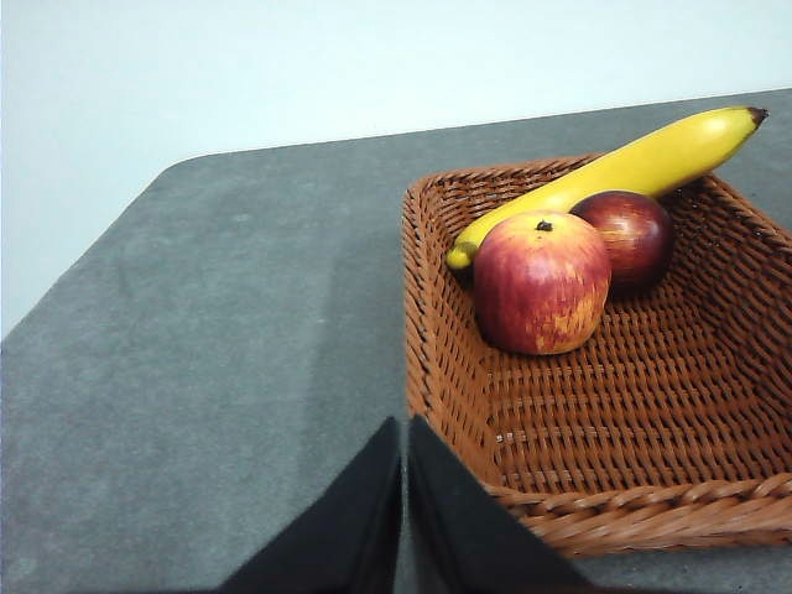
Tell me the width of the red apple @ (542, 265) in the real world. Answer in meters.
0.066m
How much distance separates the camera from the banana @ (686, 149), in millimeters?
334mm
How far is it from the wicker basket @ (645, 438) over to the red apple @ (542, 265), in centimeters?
9.0cm
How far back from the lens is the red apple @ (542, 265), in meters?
0.267m
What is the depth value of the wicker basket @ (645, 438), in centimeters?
25.2cm
